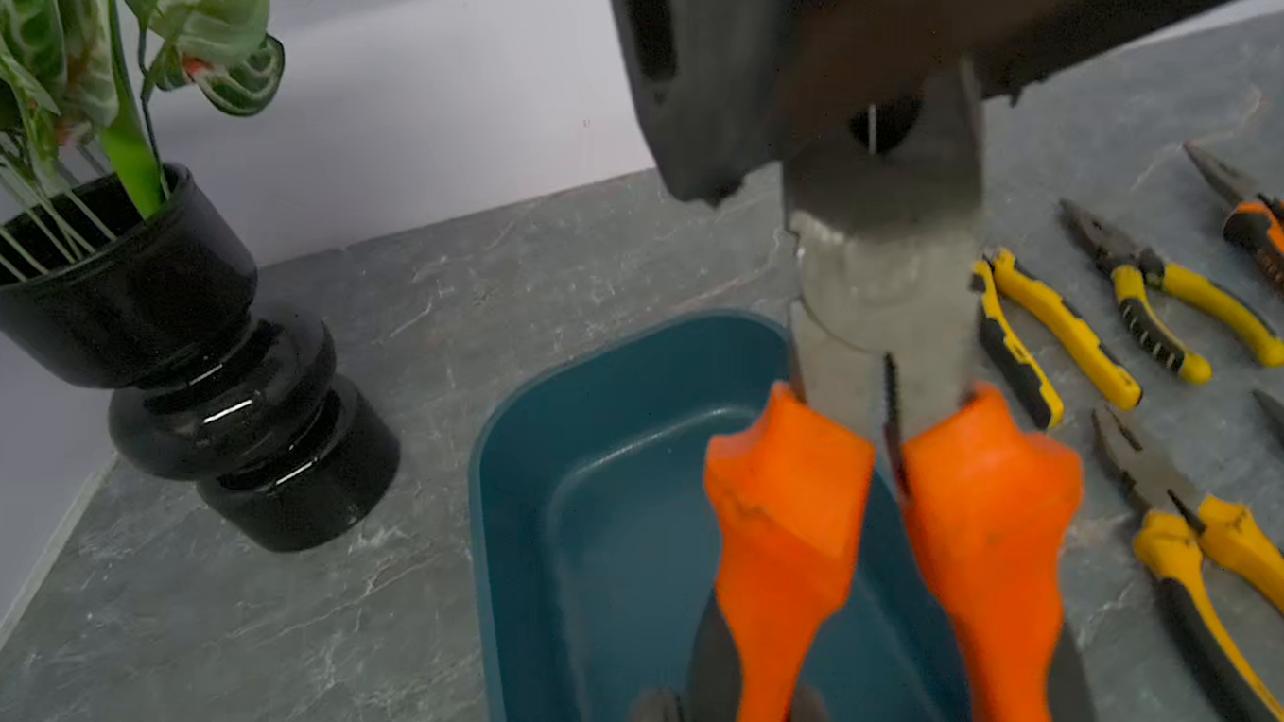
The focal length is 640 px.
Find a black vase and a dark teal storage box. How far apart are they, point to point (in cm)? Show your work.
Black vase: pixel (236, 410), depth ≈ 30.9 cm
Dark teal storage box: pixel (596, 532), depth ≈ 33.4 cm
Gap across the image ≈ 18.1 cm
Depth gap = 33.4 − 30.9 = 2.5 cm
Total distance = √(gap across the image² + depth gap²) = √(18.1² + 2.5²) = 18.3 cm
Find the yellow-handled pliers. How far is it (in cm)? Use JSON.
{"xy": [1125, 257], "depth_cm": 38.5}
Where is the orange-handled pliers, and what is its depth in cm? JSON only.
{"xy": [797, 481], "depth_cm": 7.2}
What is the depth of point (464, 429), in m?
0.407
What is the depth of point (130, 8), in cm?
28.6
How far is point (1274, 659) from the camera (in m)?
0.247
